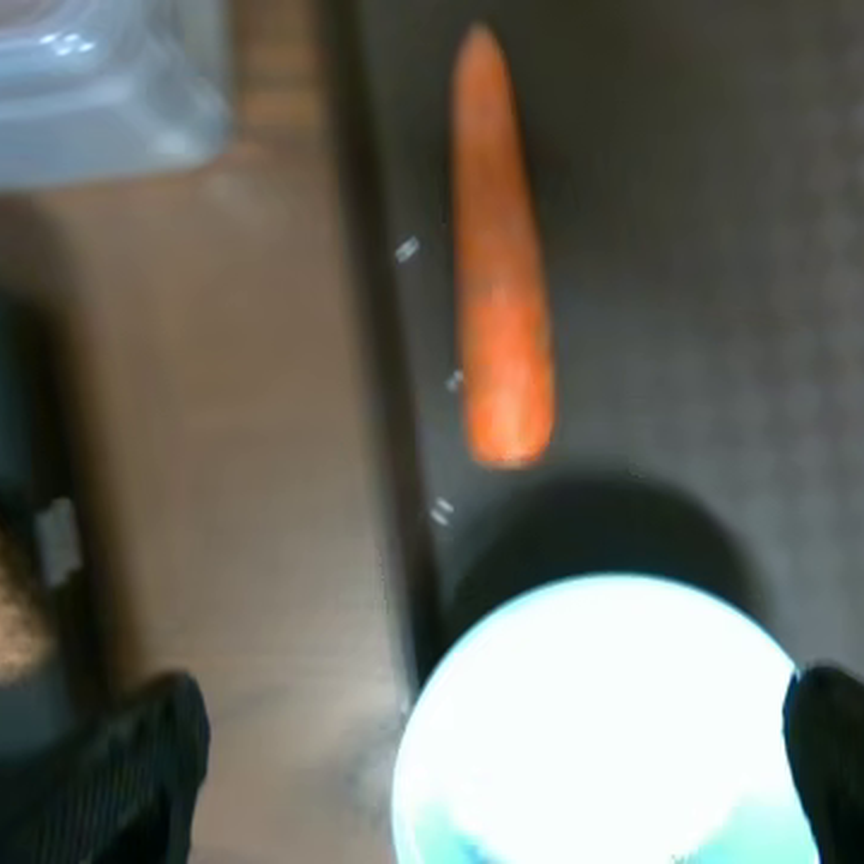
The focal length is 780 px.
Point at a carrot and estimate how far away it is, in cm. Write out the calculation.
Pixel: (500, 272)
Edge pixels: (456, 249), (538, 242)
Apparent size = √((538 − 456)² + (249 − 242)²) = 82 px
Physical size ≈ 2.5 cm
Distance from the camera = focal length × physical size / apparent size = 780 × 2.5 / 82 = 23.8 cm
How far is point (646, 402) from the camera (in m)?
0.254
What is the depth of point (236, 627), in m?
0.262
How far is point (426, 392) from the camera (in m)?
0.256
